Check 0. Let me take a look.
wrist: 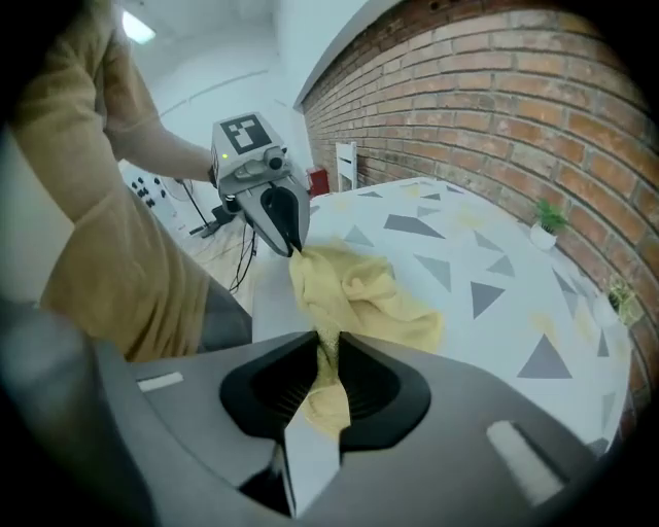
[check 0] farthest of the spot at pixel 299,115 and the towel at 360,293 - The spot at pixel 299,115.
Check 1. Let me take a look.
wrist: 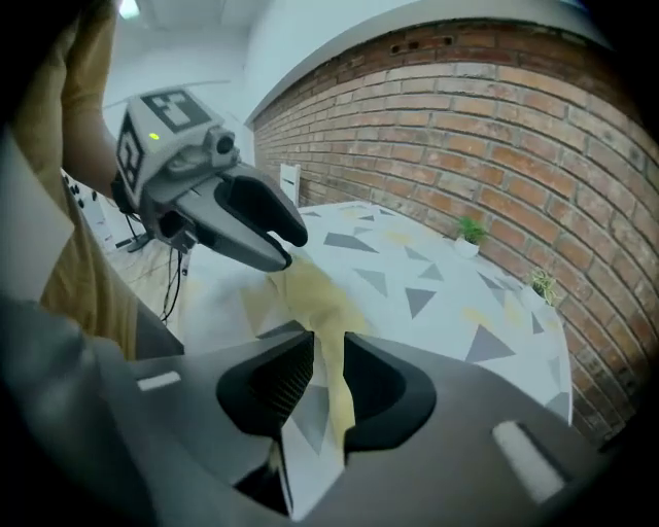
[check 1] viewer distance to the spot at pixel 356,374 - 9 centimetres.
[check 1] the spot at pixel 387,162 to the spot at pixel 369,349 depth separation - 41 centimetres.
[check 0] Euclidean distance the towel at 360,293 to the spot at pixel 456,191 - 47 centimetres.
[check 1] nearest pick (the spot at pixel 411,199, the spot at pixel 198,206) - The spot at pixel 198,206.
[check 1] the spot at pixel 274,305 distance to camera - 19 centimetres.
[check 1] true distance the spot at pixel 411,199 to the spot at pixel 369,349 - 52 centimetres.
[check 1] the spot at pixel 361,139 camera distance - 53 centimetres.
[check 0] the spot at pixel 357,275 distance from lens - 19 centimetres.
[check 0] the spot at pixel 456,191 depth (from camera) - 37 centimetres.
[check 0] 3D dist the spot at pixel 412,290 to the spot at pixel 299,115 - 262 centimetres.
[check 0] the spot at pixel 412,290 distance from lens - 18 centimetres.
